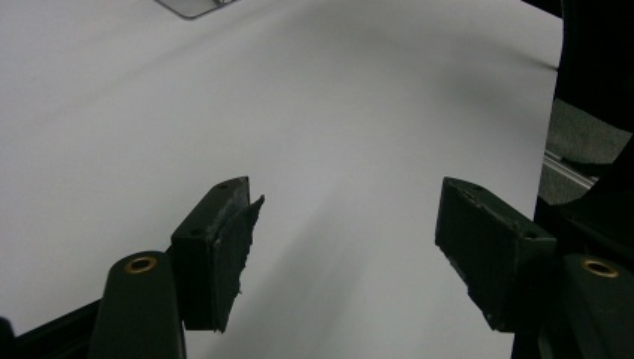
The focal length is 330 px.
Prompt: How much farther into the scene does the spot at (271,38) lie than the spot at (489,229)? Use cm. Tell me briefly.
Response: 21.8 centimetres behind.

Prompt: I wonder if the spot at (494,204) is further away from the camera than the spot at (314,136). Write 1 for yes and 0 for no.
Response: 0

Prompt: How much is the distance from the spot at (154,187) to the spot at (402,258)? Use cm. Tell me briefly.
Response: Looks like 15.5 centimetres.

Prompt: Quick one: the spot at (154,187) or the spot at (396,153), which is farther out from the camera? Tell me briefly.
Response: The spot at (396,153), I'd say.

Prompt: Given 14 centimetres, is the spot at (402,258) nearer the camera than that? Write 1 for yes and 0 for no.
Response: 0

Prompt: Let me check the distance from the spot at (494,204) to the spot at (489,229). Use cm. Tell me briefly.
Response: Somewhere around 0.8 centimetres.

